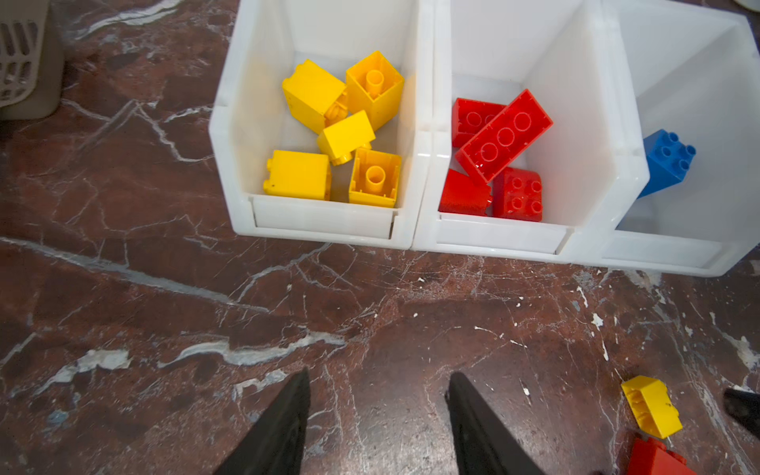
the yellow brick @ column 299, row 172 left/right from fingers (centimetres; count right as positive) ... -5
required vertical end effector shift to the yellow brick @ column 299, row 172, wrist frame (centimetres; count up as positive) ... 4
hand lateral shift for the blue plastic brick @ column 669, row 155 (centimetres; positive means right) ... 23
jaw alignment to the smooth white plastic bin @ column 331, row 32 (centimetres; count right and up as positive) ... (-4, 13)
wrist frame vert delta from the gripper axis to the blue plastic brick @ column 669, row 155 (centimetres; positive means up) ... 5
the blue plastic brick @ column 669, row 155 forward separation from fingertips along the approach axis (centimetres) ... 15
